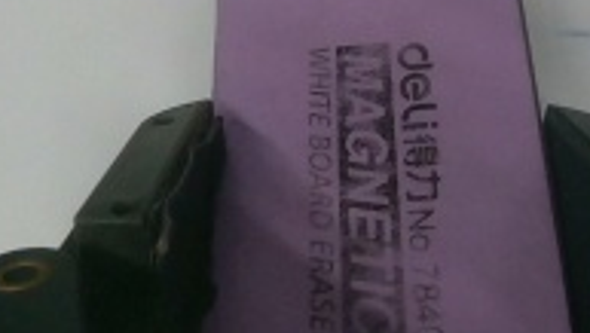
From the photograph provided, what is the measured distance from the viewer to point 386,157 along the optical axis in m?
0.086

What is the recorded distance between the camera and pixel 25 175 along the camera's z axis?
0.145 meters

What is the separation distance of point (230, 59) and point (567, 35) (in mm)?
73

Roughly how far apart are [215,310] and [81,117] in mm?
77

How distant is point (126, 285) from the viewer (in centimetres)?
7.0

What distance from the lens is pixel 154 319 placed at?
71 millimetres

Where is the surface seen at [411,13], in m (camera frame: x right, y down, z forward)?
(0.016, -0.021, 0.091)

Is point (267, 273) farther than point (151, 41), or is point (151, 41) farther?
point (151, 41)

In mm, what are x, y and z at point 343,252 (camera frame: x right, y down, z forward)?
(6, 11, 84)

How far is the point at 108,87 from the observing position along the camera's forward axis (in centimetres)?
14.8

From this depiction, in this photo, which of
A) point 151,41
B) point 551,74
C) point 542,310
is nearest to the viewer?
point 542,310

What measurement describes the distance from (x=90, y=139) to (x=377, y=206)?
0.082 meters

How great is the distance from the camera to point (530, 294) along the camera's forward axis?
7.9 centimetres

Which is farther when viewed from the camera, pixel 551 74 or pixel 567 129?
pixel 551 74

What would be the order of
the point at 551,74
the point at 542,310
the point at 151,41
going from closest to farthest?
the point at 542,310 → the point at 551,74 → the point at 151,41

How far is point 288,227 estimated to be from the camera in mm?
86

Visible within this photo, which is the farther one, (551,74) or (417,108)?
(551,74)

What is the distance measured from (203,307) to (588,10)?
97mm

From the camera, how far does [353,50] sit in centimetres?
9.1

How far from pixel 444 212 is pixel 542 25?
2.66 inches

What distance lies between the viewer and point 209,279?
0.087 metres

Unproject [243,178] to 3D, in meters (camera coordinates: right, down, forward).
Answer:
(-0.007, 0.002, 0.090)
